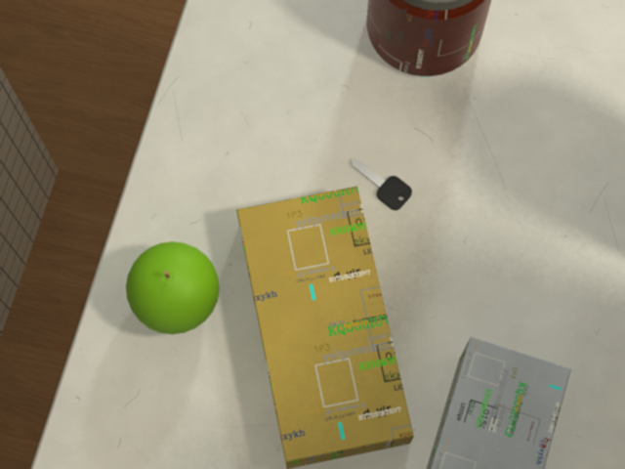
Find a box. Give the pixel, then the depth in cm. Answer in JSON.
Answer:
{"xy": [323, 327], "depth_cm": 85.9}

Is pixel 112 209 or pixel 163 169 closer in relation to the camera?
pixel 163 169

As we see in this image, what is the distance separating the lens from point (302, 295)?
2.840 feet

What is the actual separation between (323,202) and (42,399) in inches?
39.45

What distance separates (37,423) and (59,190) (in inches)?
13.43

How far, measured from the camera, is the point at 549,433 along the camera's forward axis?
80.2 centimetres

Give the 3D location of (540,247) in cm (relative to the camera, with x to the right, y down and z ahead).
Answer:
(16.3, 0.9, 91.3)

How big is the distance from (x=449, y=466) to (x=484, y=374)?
0.06 meters

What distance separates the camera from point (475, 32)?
0.91 m

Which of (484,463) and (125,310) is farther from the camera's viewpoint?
(125,310)

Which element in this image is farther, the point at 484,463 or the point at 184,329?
the point at 184,329

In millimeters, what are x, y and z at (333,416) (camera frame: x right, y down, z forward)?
(14, 120, 841)

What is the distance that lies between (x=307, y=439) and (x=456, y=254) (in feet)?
0.58

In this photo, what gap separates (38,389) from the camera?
178.1 centimetres

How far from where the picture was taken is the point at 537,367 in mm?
814

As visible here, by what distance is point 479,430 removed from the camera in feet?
2.63

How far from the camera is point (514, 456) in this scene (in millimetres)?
798

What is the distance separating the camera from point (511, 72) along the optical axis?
0.95 metres
